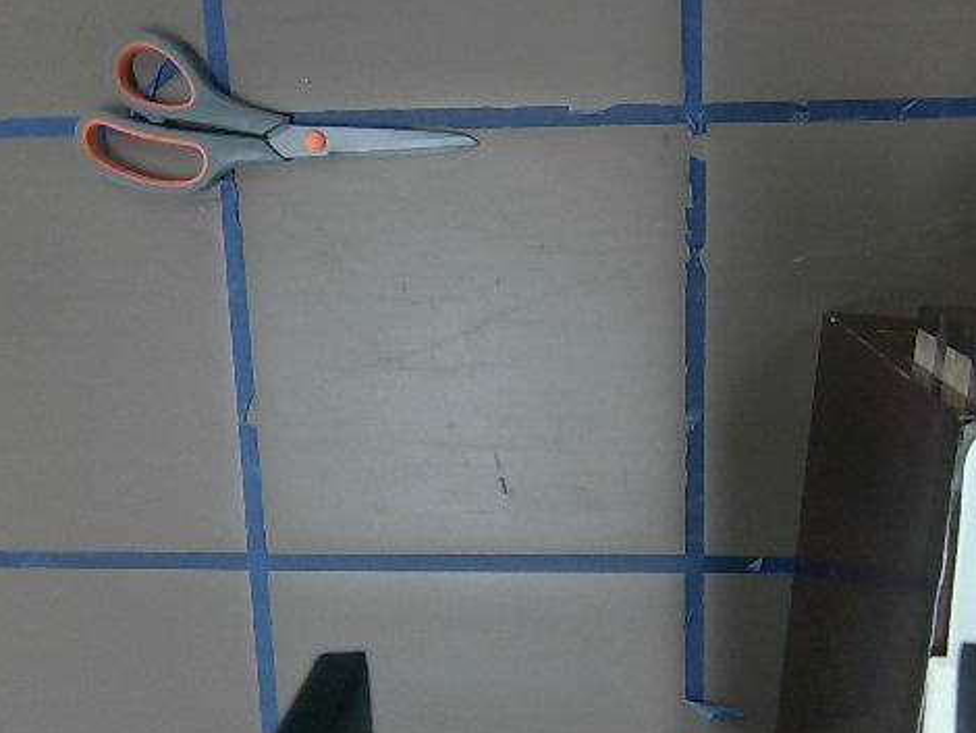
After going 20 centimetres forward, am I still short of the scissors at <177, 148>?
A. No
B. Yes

B.

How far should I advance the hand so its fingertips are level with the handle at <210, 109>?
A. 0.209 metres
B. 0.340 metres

B.

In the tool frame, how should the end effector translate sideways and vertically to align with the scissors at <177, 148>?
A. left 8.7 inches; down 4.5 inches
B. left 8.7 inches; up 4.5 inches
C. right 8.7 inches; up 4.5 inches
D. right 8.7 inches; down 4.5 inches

B.

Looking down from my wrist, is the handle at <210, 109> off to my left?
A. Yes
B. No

A.

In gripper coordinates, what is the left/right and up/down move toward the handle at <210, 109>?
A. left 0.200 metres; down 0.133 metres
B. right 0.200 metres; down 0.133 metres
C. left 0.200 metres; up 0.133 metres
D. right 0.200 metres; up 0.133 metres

C.

